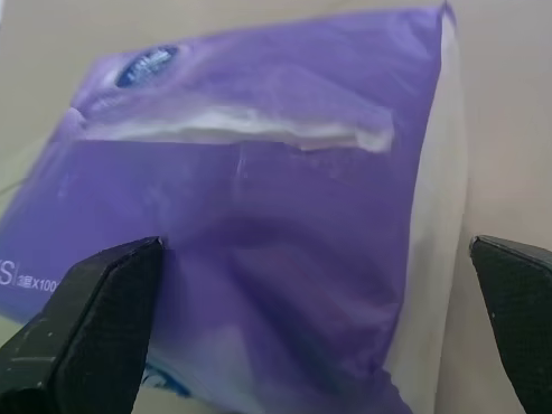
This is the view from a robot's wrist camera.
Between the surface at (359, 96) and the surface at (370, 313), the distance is 5.0 cm.
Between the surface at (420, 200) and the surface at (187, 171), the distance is 5.2 cm.
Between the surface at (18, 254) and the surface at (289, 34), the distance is 9.2 cm.
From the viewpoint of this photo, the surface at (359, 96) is 10.0 cm away.
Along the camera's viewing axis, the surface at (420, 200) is 9.0 cm out.
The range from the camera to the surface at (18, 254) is 11.2 cm.
